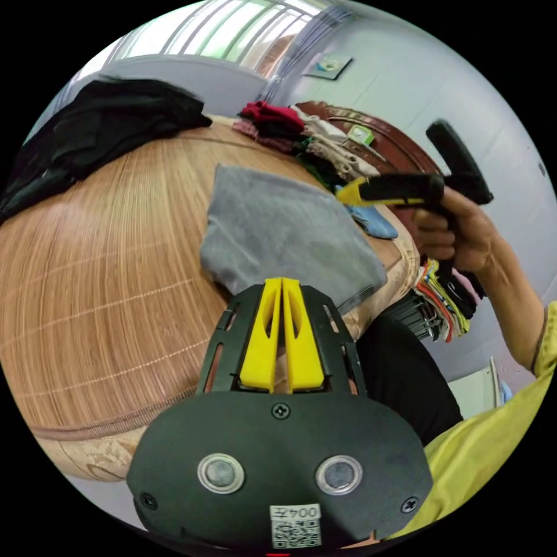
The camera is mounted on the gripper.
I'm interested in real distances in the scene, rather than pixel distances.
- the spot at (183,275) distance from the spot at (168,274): 0.7 in.
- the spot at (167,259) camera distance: 6.6 in.
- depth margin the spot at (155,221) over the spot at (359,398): 5.4 in.
